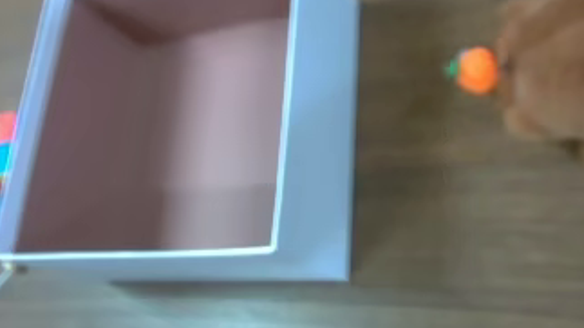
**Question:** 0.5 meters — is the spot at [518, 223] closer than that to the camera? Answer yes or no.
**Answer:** yes

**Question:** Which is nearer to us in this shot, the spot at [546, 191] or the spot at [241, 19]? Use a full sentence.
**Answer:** Comparing how far the spot at [546, 191] and the spot at [241, 19] are from the camera, the nearer is the spot at [546, 191].

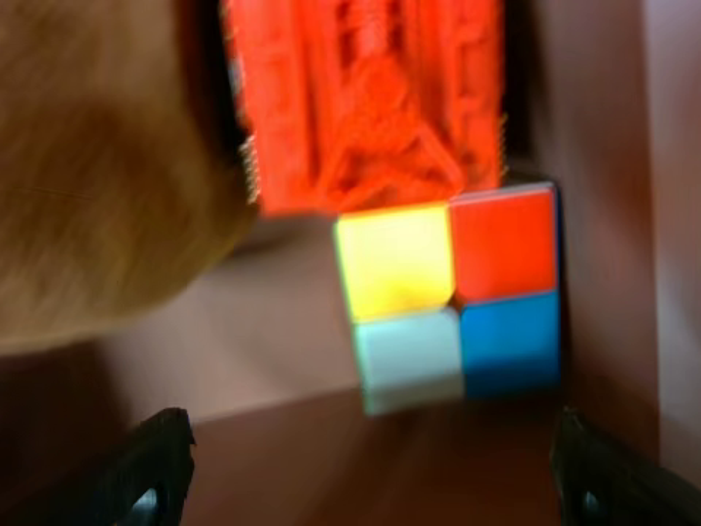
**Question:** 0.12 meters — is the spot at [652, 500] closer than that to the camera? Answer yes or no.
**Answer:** yes

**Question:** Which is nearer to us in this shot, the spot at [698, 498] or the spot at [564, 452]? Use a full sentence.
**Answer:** Comparing how far the spot at [698, 498] and the spot at [564, 452] are from the camera, the nearer is the spot at [698, 498].

